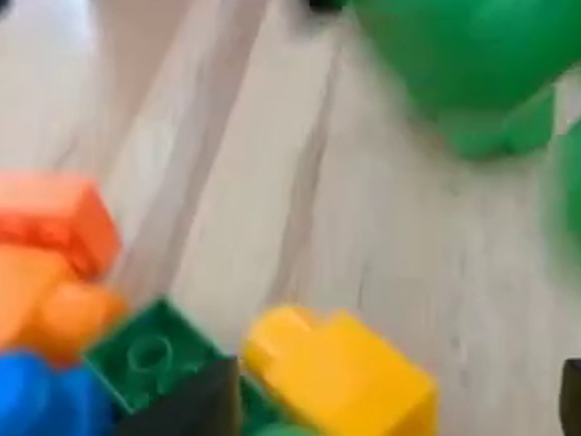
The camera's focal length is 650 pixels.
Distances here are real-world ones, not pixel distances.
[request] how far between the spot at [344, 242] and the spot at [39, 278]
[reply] About 10.7 centimetres.
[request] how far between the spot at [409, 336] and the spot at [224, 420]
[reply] About 13.7 centimetres.
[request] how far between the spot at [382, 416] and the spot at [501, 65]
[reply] About 12.0 centimetres.
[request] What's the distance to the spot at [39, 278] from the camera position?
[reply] About 21.3 centimetres.
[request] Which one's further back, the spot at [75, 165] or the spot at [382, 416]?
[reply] The spot at [75, 165].
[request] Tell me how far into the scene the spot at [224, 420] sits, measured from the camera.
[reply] About 8.8 centimetres.
